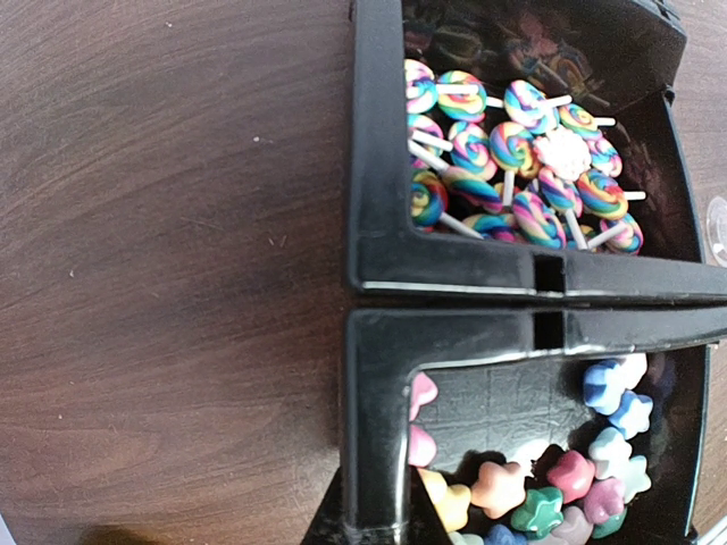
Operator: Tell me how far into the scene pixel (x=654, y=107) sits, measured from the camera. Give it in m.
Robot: 0.141 metres
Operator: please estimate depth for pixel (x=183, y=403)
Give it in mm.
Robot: 177 millimetres
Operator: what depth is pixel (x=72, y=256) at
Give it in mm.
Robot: 171 millimetres
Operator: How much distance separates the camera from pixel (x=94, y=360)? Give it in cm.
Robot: 17.1 centimetres
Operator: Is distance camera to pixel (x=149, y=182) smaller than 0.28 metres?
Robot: yes
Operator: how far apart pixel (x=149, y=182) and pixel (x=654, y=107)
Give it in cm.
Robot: 26.6 centimetres
